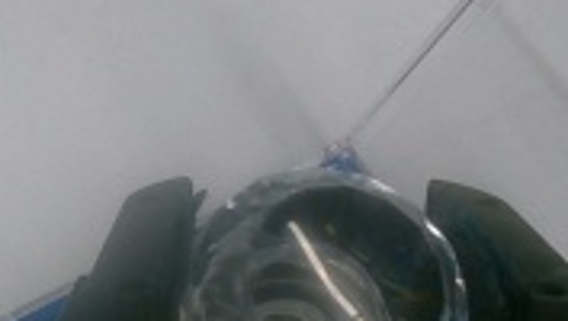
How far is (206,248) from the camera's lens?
8.9 centimetres

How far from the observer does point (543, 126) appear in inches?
7.65

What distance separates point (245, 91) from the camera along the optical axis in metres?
0.184

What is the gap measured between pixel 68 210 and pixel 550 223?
12.0cm

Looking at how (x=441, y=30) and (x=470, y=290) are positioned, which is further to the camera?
(x=441, y=30)

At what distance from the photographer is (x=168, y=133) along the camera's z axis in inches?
6.85

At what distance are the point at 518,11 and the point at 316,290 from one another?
0.503 ft

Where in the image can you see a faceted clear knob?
[319, 316]

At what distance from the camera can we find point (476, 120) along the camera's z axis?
0.629 feet

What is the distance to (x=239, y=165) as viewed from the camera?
17.3 cm

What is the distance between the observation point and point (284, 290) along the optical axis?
0.088 meters

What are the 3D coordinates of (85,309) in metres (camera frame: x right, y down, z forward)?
(-0.022, 0.017, 0.076)

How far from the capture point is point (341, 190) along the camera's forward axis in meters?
0.091

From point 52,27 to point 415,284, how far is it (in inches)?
5.24

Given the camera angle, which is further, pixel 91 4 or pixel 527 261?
pixel 91 4

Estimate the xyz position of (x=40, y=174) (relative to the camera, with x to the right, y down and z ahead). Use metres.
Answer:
(-0.058, 0.004, 0.163)

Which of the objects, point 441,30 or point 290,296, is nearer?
point 290,296

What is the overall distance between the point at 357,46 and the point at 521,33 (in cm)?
5.0
